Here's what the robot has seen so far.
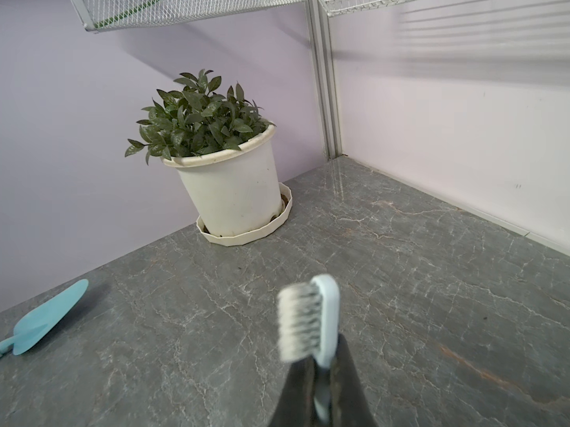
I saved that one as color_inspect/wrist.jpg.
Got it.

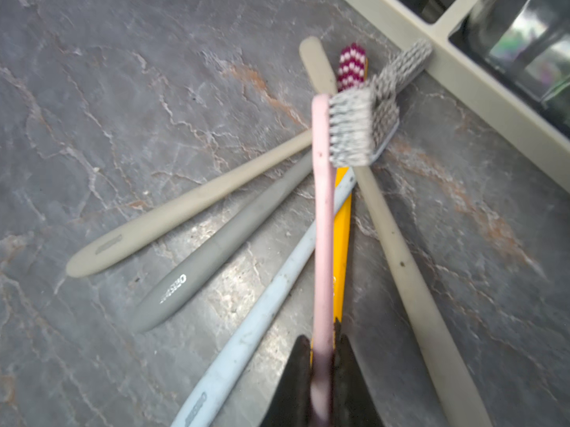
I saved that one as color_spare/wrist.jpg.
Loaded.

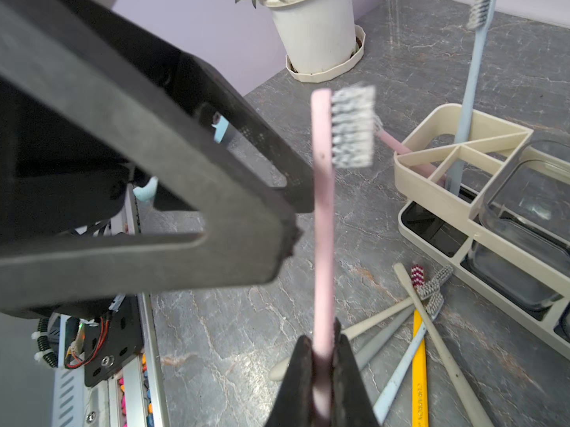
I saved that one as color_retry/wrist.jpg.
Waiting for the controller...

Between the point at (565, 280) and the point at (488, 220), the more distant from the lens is the point at (488, 220).
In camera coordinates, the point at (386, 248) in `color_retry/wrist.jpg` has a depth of 11.2 inches.
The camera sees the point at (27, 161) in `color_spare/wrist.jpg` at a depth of 6.9 inches.
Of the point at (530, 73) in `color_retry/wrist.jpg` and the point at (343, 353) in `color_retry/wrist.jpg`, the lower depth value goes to the point at (343, 353) in `color_retry/wrist.jpg`.
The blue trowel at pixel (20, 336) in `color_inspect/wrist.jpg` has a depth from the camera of 14.5 inches.
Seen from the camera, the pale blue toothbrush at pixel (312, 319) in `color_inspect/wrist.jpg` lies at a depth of 3.2 inches.
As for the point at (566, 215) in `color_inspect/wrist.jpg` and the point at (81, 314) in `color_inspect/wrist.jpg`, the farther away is the point at (81, 314) in `color_inspect/wrist.jpg`.
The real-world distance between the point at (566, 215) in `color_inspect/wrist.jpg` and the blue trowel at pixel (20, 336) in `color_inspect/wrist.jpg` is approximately 26.1 inches.
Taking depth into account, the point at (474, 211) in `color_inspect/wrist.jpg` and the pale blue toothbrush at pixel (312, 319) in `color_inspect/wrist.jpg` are 15.7 inches apart.
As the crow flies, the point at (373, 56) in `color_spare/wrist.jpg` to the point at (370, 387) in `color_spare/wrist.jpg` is 5.7 inches.
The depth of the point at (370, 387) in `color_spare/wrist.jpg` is 4.6 inches.
